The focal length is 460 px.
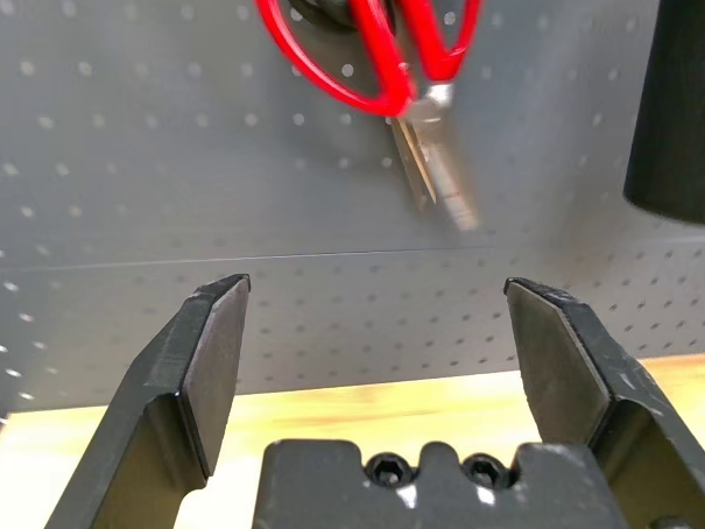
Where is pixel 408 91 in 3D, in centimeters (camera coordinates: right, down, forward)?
(2.4, -7.6, 20.2)

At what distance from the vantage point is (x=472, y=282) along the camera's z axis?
309 millimetres

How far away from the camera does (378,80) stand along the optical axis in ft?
0.741

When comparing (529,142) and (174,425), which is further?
(529,142)

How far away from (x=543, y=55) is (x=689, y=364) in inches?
12.16

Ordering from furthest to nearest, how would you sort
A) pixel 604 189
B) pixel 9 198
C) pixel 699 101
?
pixel 604 189 > pixel 9 198 > pixel 699 101

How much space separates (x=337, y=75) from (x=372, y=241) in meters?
0.098

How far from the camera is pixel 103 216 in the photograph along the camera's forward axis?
24.2 centimetres

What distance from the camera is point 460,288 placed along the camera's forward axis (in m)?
0.310

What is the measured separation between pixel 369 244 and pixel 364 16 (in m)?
0.131

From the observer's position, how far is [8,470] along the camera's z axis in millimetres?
288

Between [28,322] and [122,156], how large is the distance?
0.415ft

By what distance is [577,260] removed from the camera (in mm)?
316

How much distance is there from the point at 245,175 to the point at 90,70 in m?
0.082

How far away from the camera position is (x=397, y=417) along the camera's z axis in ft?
1.100

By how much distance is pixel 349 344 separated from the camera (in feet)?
1.053

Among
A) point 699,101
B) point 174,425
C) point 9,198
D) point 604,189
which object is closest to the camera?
point 174,425

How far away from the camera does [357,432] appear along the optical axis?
1.061ft

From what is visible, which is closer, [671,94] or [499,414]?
[671,94]

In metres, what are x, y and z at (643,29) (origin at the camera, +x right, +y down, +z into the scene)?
(0.148, -0.119, 0.235)

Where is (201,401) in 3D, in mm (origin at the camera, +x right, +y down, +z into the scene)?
(-29, 26, 88)

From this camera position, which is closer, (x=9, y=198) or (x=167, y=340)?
(x=167, y=340)

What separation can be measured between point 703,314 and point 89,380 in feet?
1.514
